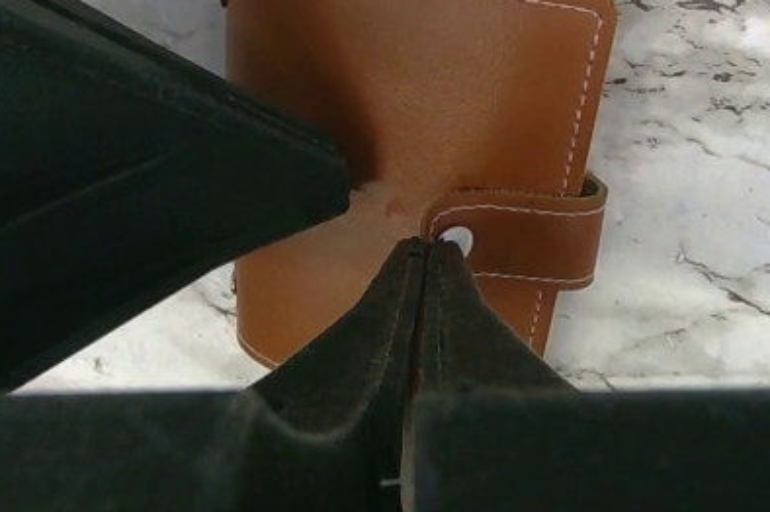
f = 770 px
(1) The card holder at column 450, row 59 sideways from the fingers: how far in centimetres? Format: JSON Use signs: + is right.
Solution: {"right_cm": 0.4}
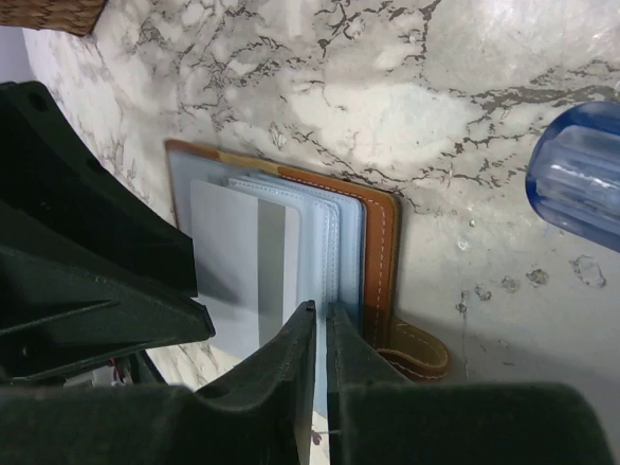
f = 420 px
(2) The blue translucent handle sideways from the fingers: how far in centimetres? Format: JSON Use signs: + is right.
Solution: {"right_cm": 4.9}
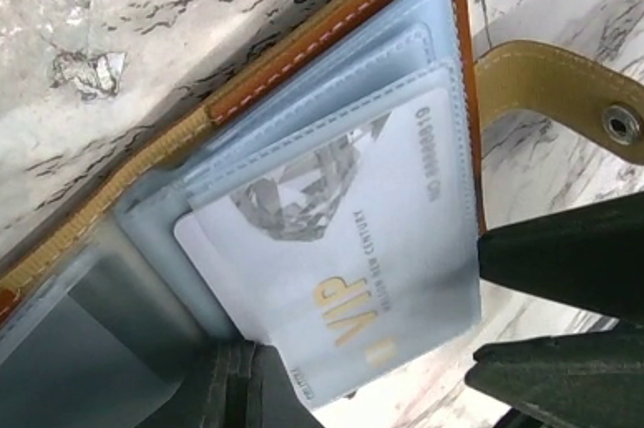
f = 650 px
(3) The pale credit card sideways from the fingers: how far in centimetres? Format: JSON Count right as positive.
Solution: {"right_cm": 2.1}
